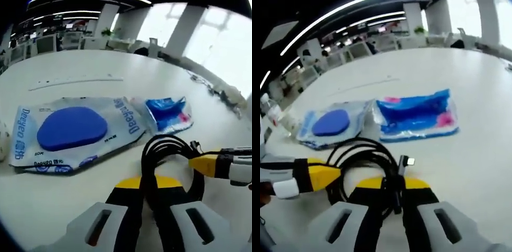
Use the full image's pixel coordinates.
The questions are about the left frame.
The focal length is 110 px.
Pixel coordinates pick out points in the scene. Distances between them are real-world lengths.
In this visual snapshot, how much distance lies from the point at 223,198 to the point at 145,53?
2.429m

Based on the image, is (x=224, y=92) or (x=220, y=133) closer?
(x=220, y=133)

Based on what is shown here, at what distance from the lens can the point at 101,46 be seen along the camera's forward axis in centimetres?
233.7

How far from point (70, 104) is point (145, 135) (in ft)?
0.462

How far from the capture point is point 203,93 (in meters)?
0.512

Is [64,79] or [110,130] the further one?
[64,79]

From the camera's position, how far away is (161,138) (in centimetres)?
16.4

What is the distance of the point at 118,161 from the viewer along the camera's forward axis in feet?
0.460

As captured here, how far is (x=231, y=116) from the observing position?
44.0 centimetres

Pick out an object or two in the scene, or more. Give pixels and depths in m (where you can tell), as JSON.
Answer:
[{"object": "white table", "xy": [71, 68], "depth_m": 0.328}, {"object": "coiled black cable", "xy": [168, 151]}]

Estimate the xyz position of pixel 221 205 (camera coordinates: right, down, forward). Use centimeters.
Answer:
(15.4, 13.8, 9.7)

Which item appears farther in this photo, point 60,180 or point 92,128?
point 92,128

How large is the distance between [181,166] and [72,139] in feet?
0.538

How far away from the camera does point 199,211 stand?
0.040 meters

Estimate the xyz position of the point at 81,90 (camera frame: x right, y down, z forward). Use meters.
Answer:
(-0.108, -0.084, 0.241)

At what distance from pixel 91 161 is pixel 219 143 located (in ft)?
0.990

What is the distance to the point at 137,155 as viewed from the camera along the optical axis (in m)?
0.152

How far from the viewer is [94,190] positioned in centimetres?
10.7
